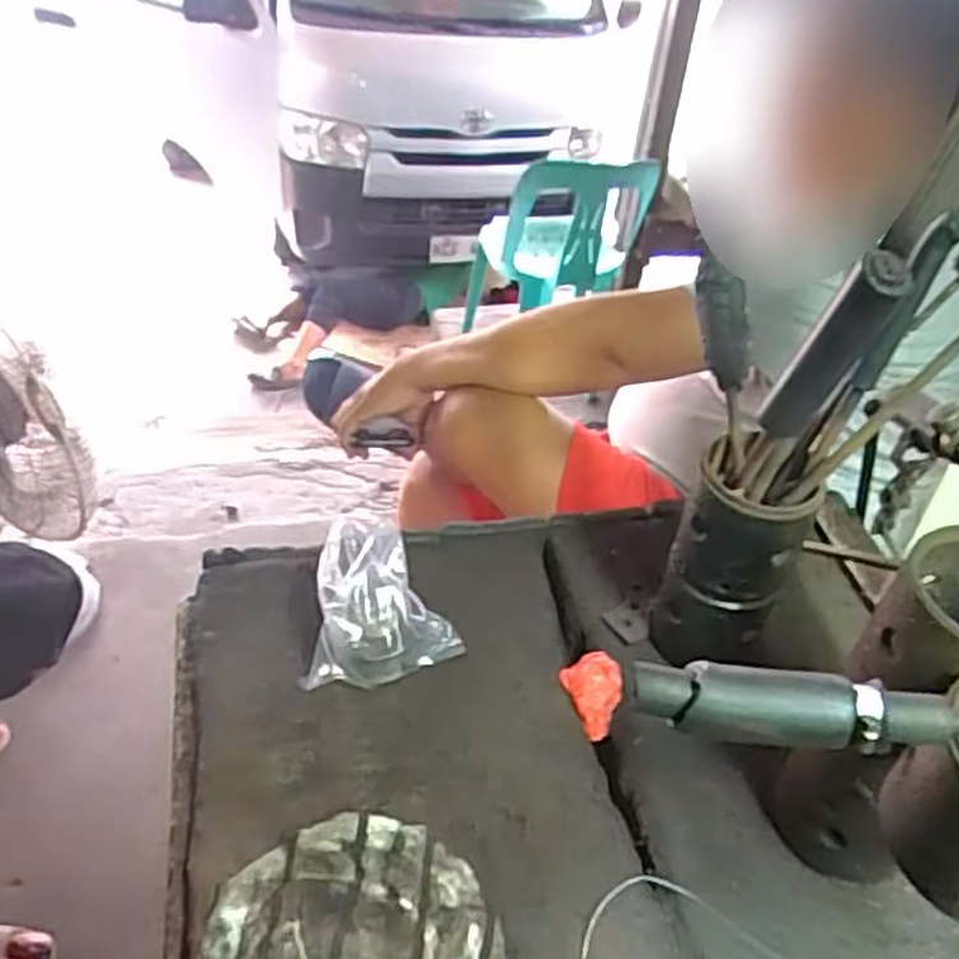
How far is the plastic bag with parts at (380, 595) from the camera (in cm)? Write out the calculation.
Endpoints: (370, 515), (370, 688)
Physical span ≈ 12.7 cm
Span in pixels = 688 − 515 = 173 px
Focal length ≈ 890 px
Depth = focal length × physical span / span in pixels = 890 × 12.7 / 173 = 65.3 cm
